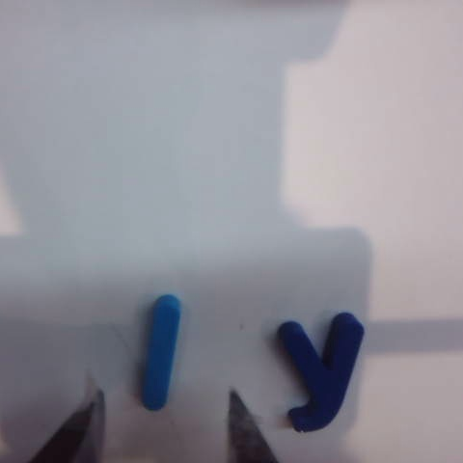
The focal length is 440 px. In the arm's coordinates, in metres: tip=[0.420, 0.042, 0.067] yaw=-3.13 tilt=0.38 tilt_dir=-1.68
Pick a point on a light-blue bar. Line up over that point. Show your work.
Light-blue bar: at (159, 352)
Where the gripper would land: (169, 348)
Gap right in the image: about -0.003 m
Gap up in the image: about -0.002 m
Image right, in the arm's axes = (cos(yaw), sin(yaw)) = (cos(-3.13), sin(-3.13)) = (-1.000, -0.012)
Image up, in the arm's axes = (-sin(yaw), cos(yaw)) = (0.012, -1.000)
Move = gap right * image right + gap up * image up = -0.003 * (-1.000, -0.012) + (-0.002) * (0.012, -1.000) = (0.003, 0.002) m
New position = tip + move = (0.420, 0.042) + (0.003, 0.002) = (0.423, 0.044) m
Distance to move = sqrt(0.003^2 + 0.002^2) = 0.004 m
Lined up to begin with (within 0.02 m)? 0.004 < 0.02, so yes
